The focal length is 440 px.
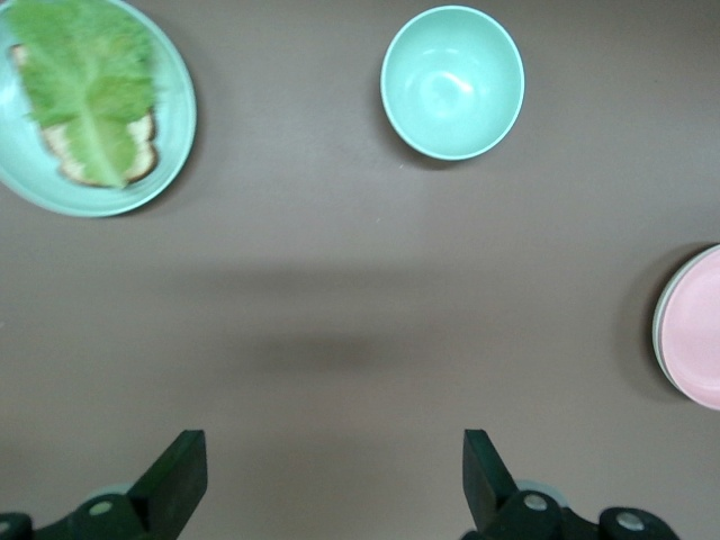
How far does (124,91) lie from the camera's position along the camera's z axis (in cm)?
40.2

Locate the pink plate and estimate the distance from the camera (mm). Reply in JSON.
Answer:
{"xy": [695, 338], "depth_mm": 517}

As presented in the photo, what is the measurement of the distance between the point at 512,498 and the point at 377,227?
0.374 m

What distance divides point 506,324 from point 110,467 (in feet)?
1.555

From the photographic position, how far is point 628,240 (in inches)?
19.55

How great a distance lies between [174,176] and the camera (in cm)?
43.8

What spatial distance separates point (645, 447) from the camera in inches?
21.46

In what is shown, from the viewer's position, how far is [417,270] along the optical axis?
47.8 centimetres

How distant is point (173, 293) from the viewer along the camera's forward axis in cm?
45.7

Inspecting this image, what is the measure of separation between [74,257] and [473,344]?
43.5 cm

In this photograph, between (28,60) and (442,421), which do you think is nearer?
(28,60)

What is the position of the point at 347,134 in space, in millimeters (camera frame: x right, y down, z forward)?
(-17, -144, 448)

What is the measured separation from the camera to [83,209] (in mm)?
421

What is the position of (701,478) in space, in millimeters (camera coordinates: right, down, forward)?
(437, 264, 561)

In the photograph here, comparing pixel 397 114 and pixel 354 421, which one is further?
pixel 354 421

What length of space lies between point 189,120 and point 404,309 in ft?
0.953

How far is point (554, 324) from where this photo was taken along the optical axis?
0.505m

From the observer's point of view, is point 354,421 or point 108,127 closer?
point 108,127

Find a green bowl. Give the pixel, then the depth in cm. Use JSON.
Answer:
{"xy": [453, 81], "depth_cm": 44.0}
